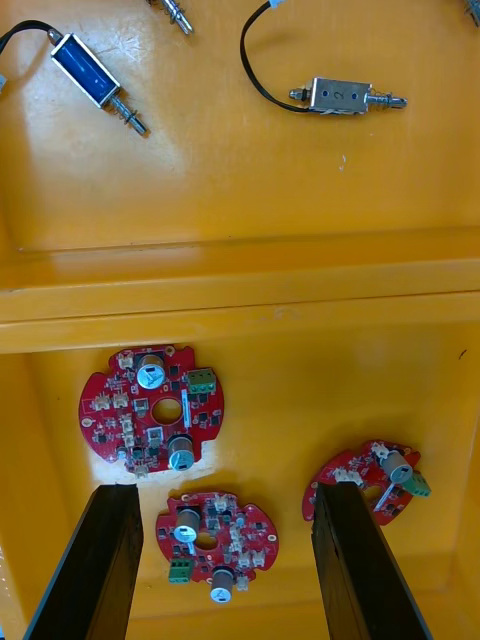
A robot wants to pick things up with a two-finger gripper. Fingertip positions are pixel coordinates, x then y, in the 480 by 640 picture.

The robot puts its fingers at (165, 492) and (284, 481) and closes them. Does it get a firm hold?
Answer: No

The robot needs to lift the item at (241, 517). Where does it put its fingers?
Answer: [[167, 551], [284, 546]]

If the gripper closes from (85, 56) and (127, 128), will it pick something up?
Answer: No

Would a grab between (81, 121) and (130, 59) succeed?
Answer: Yes

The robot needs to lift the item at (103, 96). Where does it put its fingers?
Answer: [[82, 120], [133, 66]]

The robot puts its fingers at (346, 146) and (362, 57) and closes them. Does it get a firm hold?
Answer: Yes

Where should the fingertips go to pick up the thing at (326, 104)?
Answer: [[341, 139], [352, 63]]

